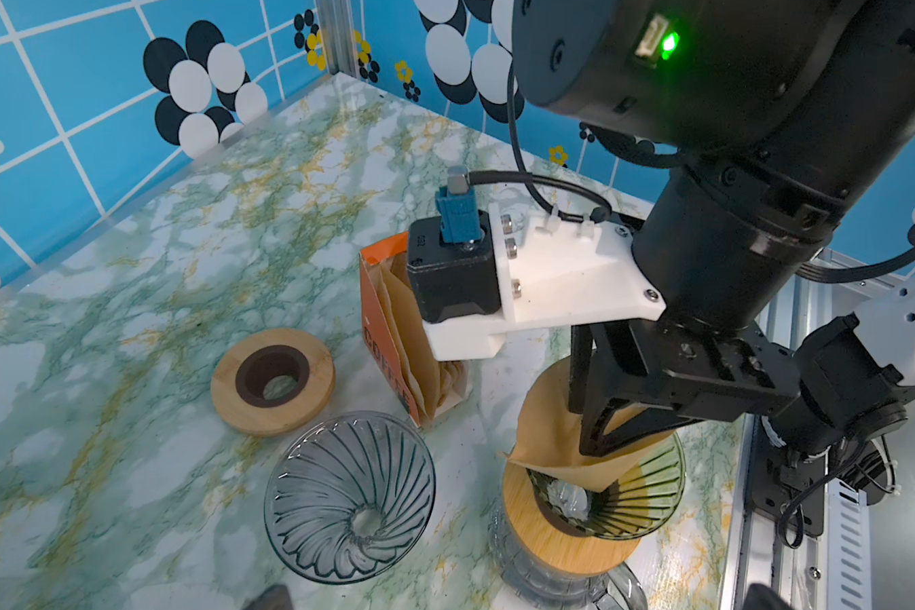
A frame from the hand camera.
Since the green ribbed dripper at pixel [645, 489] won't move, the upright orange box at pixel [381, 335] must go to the right in the image to meet it.
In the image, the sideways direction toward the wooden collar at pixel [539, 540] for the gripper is right.
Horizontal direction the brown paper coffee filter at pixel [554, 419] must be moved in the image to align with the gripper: left.
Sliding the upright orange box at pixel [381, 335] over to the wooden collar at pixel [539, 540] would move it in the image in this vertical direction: down.
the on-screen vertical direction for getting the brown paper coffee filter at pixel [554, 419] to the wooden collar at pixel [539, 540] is down
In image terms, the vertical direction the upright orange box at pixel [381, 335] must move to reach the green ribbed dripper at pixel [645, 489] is down.
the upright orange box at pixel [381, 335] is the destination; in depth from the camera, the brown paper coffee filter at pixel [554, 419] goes farther
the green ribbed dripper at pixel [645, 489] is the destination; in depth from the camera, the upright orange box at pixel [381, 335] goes closer
